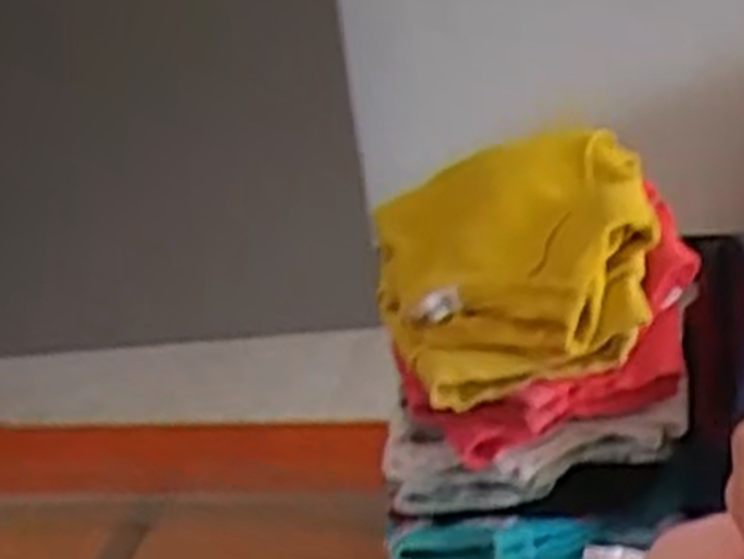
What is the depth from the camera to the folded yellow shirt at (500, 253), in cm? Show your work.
Edge pixels: (379, 307), (660, 225)
Actual size across the view ~ 19.2 cm
Apparent size = sqrt((660 - 379)**2 + (307 - 225)**2) = 293 px
Focal length ~ 1220 px
Distance from the camera = focal length * actual size / apparent size = 1220 * 19.2 / 293 = 79.9 cm
